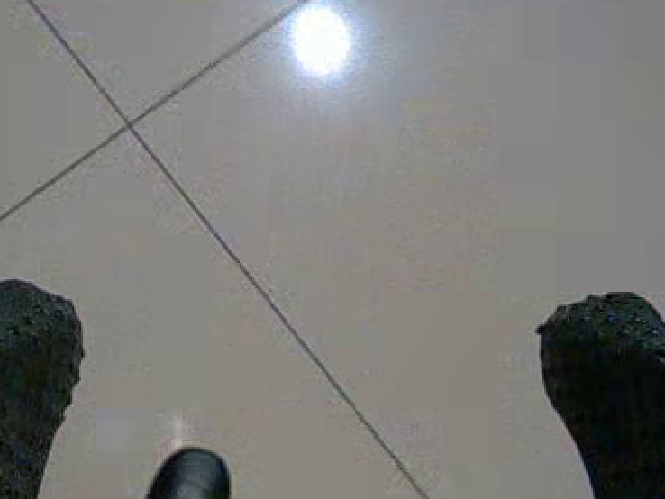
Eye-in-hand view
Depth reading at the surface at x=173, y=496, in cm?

approximately 57.3 centimetres

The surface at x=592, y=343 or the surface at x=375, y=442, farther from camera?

the surface at x=375, y=442

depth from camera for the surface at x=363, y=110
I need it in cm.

approximately 70.7 centimetres

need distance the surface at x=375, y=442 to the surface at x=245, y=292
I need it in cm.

approximately 17.7 centimetres

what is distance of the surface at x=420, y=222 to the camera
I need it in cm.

approximately 69.9 centimetres

